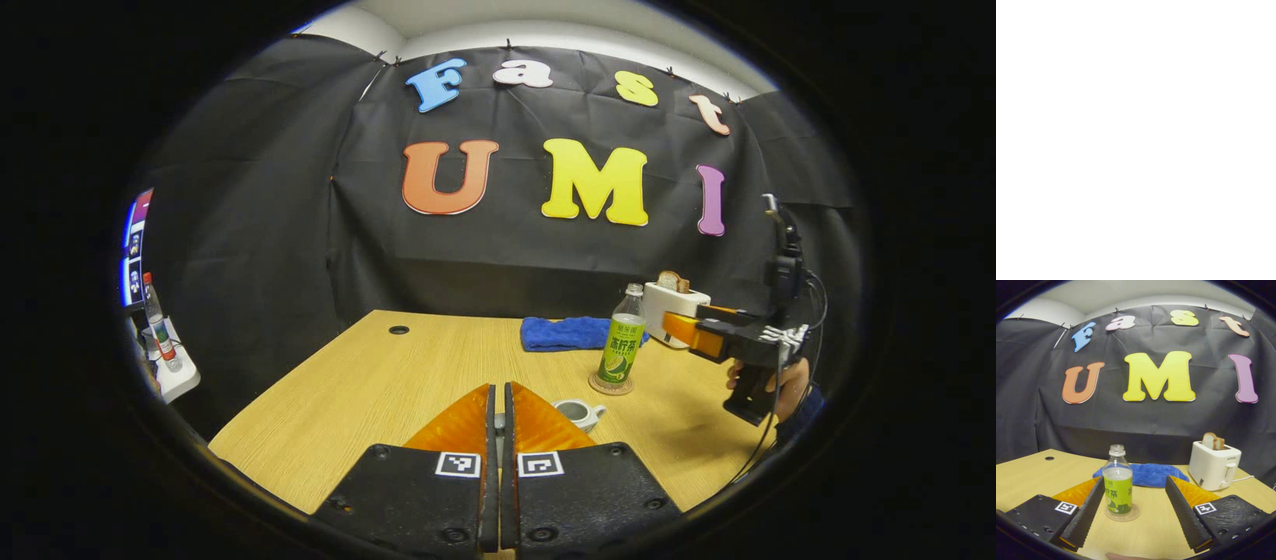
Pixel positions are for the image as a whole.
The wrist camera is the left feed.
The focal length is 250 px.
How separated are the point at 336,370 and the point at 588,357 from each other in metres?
0.513

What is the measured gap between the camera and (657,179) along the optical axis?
2.017 ft

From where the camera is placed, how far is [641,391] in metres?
0.353

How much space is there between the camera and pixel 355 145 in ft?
2.058

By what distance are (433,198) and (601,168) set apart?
51.9 centimetres

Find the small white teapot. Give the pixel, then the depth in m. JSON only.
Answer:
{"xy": [576, 412], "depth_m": 0.256}

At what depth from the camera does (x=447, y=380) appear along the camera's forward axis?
0.397 metres

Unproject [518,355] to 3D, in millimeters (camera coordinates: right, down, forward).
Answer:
(43, 168, 509)

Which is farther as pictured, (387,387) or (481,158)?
(481,158)

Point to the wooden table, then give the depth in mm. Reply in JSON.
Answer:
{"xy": [366, 389], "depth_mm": 332}

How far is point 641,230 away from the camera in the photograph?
0.652 metres

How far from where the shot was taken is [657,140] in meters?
0.588

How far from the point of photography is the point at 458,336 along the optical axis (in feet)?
1.947

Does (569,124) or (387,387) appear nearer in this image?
(387,387)

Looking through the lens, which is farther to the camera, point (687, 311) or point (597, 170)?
point (597, 170)

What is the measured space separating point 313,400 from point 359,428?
0.334 feet

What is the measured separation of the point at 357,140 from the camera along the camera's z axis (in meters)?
0.625

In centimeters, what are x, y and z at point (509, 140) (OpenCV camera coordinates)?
(3.9, -51.8, 65.6)

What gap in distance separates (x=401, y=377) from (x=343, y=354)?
15.8 cm
